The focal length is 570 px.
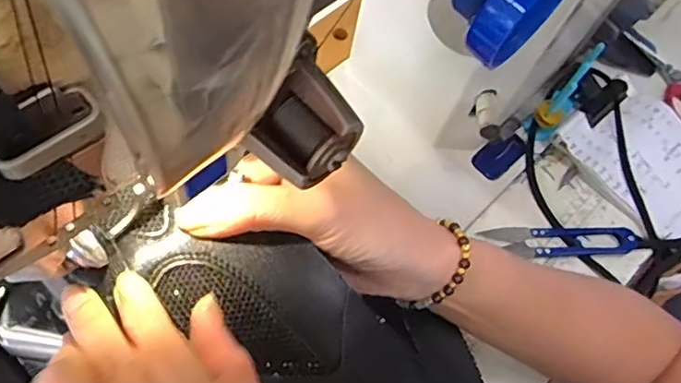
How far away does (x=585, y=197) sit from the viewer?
0.482 metres

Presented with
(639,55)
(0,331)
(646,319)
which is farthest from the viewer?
(639,55)

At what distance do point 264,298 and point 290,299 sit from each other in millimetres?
10

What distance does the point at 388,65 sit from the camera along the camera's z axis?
457mm

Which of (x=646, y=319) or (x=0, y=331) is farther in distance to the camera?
(x=646, y=319)

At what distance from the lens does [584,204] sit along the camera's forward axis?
47.8cm

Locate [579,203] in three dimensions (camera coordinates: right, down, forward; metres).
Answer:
(0.200, 0.010, 0.479)

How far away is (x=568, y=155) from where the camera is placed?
49.1 centimetres

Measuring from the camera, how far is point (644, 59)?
574 millimetres

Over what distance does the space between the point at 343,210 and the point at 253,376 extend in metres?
0.073

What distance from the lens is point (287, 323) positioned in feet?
0.747

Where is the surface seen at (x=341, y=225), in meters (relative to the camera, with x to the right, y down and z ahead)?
(0.001, 0.014, 0.231)

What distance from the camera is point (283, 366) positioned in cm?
22.1

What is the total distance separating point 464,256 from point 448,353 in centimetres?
8.5

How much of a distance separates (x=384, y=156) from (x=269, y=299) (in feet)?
0.895

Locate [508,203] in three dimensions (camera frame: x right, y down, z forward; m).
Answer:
(0.142, 0.010, 0.482)

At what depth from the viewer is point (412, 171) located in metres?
0.487

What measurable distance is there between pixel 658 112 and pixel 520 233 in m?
0.177

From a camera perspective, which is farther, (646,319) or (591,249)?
(591,249)

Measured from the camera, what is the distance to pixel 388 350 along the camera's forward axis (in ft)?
1.012

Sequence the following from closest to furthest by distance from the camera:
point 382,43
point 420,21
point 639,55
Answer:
1. point 420,21
2. point 382,43
3. point 639,55

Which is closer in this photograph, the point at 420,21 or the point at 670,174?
the point at 420,21

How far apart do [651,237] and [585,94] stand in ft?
0.454
